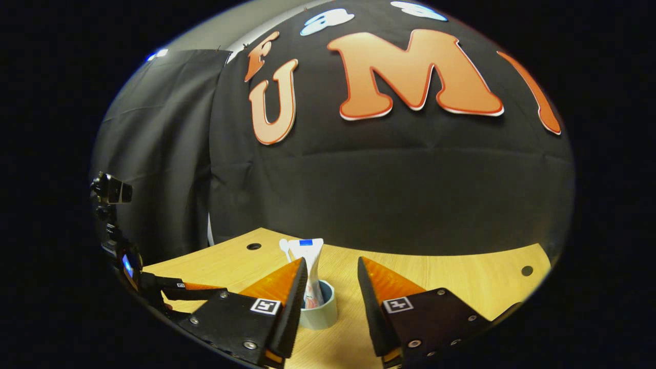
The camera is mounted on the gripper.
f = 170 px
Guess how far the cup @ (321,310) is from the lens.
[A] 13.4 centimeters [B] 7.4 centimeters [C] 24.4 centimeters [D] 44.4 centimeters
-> [A]
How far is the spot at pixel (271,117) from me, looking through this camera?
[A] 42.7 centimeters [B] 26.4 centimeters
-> [A]
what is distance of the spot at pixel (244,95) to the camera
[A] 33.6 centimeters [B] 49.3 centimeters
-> [B]
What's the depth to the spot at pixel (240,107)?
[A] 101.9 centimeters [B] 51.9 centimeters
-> [B]
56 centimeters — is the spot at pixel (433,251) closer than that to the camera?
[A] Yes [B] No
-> [A]
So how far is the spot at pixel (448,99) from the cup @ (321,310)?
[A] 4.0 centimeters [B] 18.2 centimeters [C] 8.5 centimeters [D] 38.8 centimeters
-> [D]
